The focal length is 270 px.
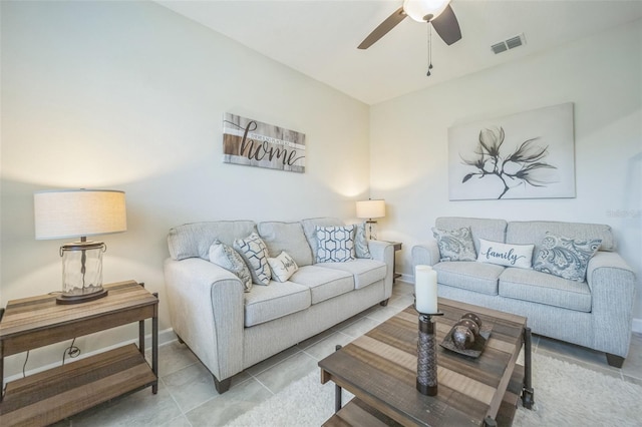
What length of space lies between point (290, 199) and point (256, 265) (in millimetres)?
1215

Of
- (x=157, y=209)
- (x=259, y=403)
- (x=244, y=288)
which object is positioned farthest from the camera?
(x=157, y=209)

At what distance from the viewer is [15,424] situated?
1166 millimetres

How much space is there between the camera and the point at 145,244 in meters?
2.09

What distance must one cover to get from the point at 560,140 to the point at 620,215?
85 centimetres

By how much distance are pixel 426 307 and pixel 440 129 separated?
3.23 metres

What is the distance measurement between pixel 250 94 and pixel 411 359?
8.75 feet

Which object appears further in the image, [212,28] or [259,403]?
[212,28]

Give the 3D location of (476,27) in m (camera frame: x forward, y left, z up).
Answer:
(2.42, -1.41, 1.69)

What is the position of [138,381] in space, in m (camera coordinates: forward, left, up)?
(1.47, 1.00, -0.93)

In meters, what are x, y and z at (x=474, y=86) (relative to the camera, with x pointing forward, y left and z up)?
(3.27, -1.88, 1.55)

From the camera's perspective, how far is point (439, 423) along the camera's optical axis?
2.75 ft

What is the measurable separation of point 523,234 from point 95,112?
3852 mm

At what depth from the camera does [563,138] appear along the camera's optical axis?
2.70 m

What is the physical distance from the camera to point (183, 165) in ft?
7.54

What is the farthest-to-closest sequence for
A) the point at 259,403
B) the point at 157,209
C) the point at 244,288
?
the point at 157,209, the point at 244,288, the point at 259,403

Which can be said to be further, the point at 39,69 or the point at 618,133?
the point at 618,133

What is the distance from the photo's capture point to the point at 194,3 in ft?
7.02

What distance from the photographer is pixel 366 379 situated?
3.47ft

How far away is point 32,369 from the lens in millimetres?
1666

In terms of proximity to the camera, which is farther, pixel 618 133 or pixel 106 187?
pixel 618 133

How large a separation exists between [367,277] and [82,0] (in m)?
2.99

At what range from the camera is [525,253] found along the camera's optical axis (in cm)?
255
